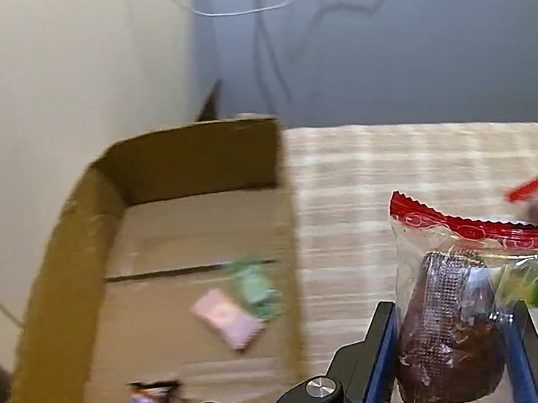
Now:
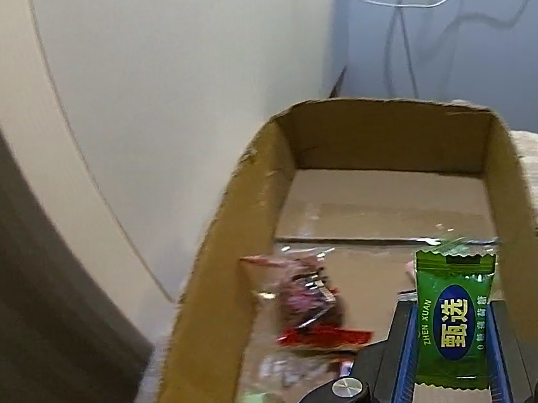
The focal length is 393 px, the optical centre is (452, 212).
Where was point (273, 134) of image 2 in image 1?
[93, 181]
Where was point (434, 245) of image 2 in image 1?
[231, 267]
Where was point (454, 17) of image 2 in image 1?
[315, 11]
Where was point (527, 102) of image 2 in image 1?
[404, 84]
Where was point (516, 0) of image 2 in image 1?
out of view
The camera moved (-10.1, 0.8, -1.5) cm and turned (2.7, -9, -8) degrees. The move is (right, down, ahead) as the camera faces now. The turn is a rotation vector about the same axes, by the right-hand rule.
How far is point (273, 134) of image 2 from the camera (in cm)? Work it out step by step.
Same point in image 1: (93, 181)
Lens distortion: too large to triangulate
Depth by eye ≈ 25.7 cm
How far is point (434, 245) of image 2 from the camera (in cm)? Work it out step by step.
Same point in image 1: (231, 267)
Lens distortion: too large to triangulate
Depth by eye ≈ 26.1 cm
